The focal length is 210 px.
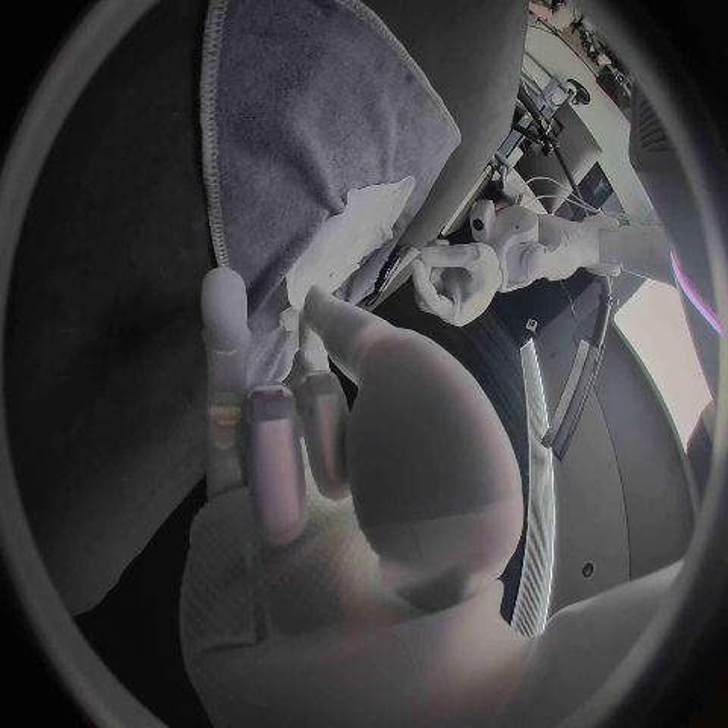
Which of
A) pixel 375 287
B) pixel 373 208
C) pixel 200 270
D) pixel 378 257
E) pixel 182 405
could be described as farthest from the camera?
pixel 375 287

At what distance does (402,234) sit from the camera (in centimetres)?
33.2

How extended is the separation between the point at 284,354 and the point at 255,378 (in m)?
0.044

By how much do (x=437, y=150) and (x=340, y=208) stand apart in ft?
0.561

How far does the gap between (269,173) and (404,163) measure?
152mm

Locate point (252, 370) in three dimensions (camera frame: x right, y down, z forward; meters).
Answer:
(-0.119, 0.006, 0.209)

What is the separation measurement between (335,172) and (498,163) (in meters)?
1.449

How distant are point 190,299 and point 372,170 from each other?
15.7 centimetres

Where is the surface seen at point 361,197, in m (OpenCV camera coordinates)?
(0.002, -0.119, 0.160)

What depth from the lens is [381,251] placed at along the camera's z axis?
1.010ft

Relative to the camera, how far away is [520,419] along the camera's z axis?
144.0 centimetres

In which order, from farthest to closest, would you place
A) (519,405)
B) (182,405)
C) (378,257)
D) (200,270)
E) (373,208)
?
(519,405), (378,257), (373,208), (182,405), (200,270)

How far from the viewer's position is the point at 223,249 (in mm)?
89

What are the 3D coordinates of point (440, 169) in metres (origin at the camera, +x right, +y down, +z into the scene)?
(0.120, -0.231, 0.236)

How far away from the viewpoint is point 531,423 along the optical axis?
57.89 inches

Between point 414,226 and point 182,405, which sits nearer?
point 182,405

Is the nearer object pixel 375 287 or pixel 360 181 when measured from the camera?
pixel 360 181

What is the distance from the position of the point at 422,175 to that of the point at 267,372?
283 millimetres

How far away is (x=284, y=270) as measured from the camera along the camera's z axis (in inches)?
5.62

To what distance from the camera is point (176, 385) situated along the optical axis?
0.384 feet

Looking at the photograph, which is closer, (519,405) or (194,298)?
(194,298)

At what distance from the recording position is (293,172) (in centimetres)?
9.0

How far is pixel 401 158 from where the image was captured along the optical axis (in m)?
0.157
